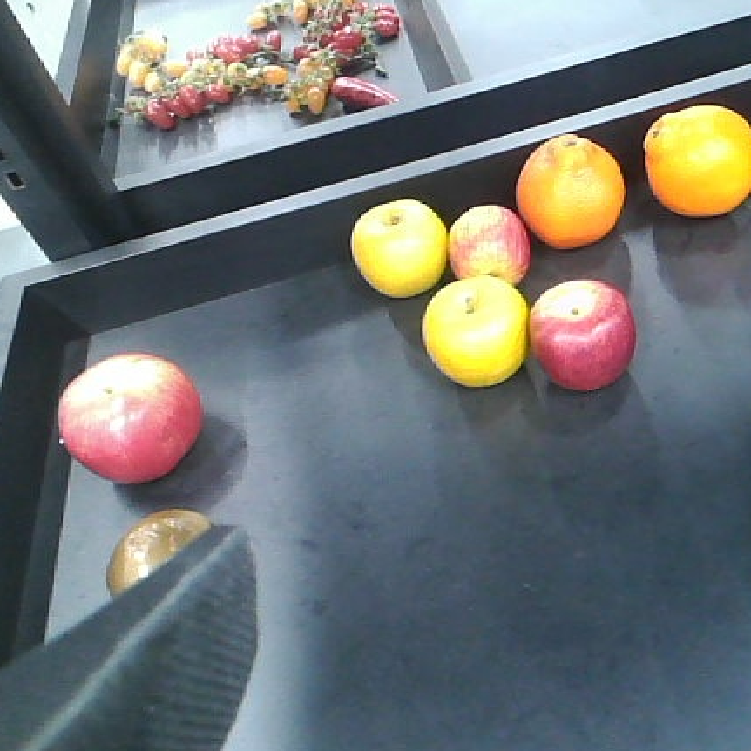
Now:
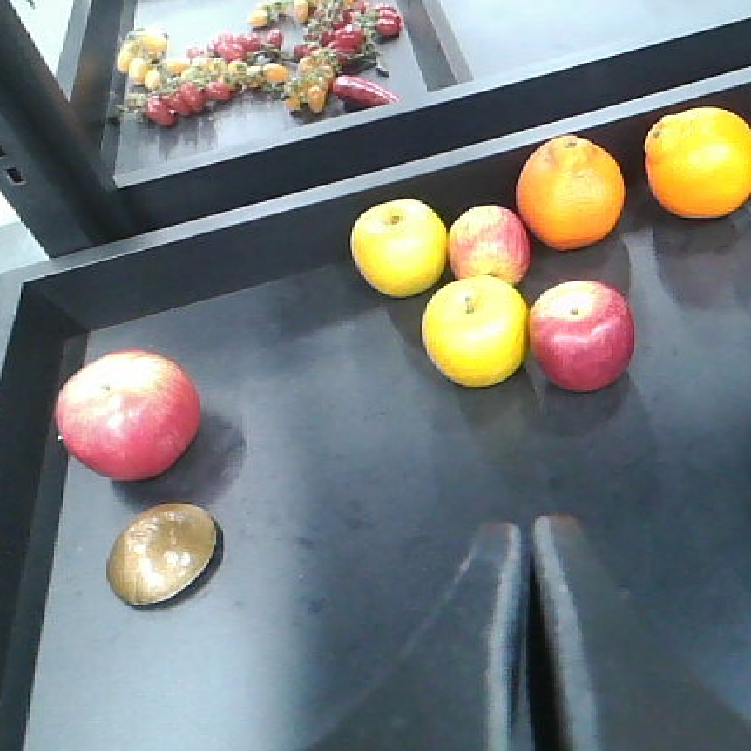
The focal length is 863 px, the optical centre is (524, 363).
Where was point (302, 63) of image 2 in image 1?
[301, 65]
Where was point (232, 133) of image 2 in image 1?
[232, 135]
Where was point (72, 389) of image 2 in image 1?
[73, 392]
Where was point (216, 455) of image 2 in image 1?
[219, 457]
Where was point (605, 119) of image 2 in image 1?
[604, 118]
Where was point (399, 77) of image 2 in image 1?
[399, 78]
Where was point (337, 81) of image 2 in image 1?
[336, 82]
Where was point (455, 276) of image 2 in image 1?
[456, 276]
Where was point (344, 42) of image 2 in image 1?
[343, 43]
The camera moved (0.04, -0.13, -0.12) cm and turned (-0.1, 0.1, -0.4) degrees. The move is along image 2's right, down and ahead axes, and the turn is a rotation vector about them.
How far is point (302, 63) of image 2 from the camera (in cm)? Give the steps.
Same point in image 1: (301, 65)
Lens distortion: small
Corrected for the turn = (301, 65) rotated by (0.1, -0.1, 0.4) degrees = (301, 62)
Shift in x = 301 - 302 = -1 px, too small to triangulate
Depth ≈ 102.2 cm
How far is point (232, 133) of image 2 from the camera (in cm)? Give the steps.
Same point in image 1: (232, 135)
Lens distortion: small
Corrected for the turn = (232, 135) rotated by (0.1, -0.1, 0.4) degrees = (232, 131)
Shift in y = 131 - 133 = -2 px, too small to triangulate
Depth ≈ 99.2 cm
